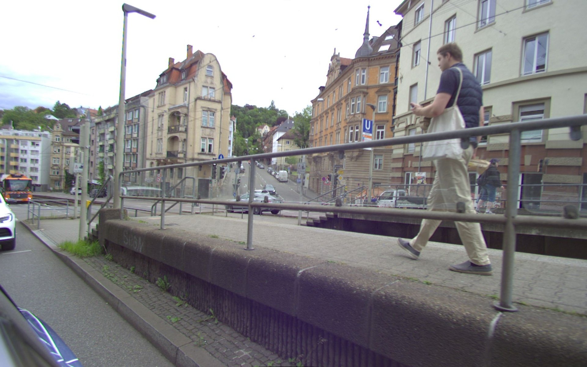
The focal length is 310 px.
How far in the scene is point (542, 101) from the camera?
16.0 metres

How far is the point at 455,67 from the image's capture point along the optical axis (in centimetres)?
220

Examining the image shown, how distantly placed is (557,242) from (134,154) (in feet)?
202

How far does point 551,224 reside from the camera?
7.23m

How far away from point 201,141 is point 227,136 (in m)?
7.46

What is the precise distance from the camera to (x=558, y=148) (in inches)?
603

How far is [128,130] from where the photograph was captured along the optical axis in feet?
199

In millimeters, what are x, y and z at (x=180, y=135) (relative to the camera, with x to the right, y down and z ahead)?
(-15232, -6385, 43004)

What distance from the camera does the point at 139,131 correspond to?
5621cm

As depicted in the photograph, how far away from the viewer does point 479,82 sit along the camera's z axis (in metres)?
2.13

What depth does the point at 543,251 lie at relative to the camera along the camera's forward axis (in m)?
7.86

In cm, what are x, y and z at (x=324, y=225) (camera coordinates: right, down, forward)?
(147, 176, 1272)

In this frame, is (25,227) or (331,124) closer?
(25,227)

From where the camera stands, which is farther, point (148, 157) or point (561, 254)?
point (148, 157)

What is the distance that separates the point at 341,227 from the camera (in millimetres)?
12065

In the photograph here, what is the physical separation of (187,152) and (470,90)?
145ft

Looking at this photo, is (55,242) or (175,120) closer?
(55,242)

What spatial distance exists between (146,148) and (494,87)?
62.1 metres

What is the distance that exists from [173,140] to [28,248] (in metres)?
41.4

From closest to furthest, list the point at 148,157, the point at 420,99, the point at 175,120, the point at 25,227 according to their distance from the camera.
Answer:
the point at 420,99
the point at 25,227
the point at 175,120
the point at 148,157

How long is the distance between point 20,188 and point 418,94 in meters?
43.9

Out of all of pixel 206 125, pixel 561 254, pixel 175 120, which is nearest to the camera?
pixel 561 254

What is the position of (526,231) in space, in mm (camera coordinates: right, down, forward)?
(5901, 1183, 7589)
